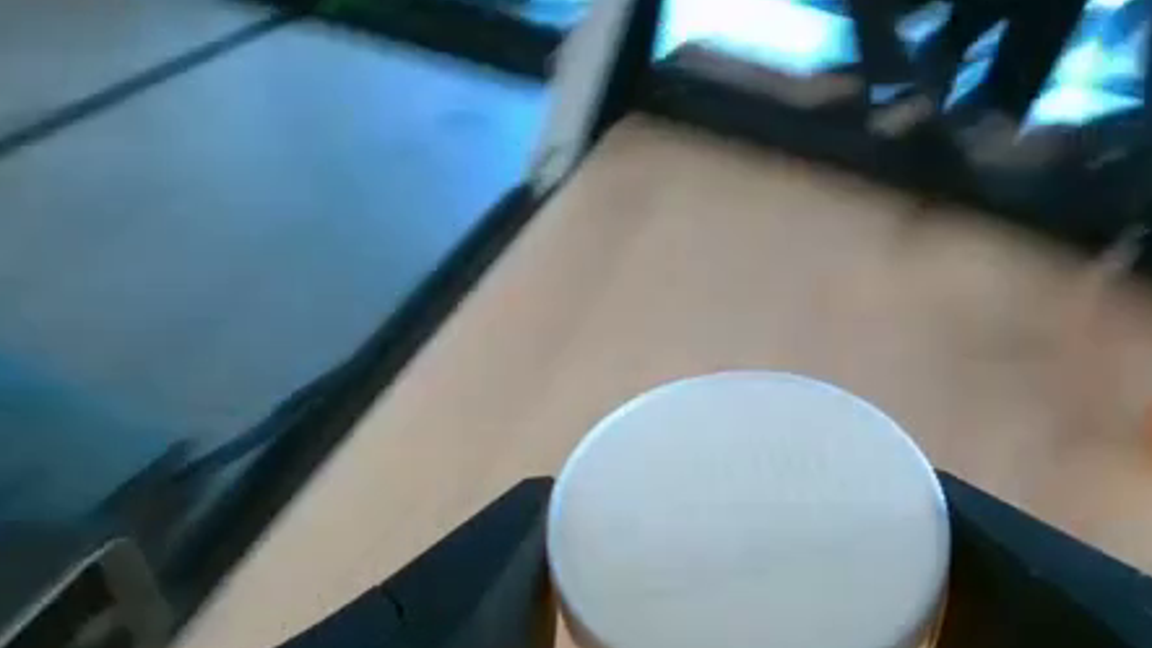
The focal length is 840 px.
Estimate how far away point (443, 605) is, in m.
0.070
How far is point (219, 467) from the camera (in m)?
0.253
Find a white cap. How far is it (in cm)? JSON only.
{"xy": [752, 529], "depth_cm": 9.1}
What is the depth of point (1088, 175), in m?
0.509
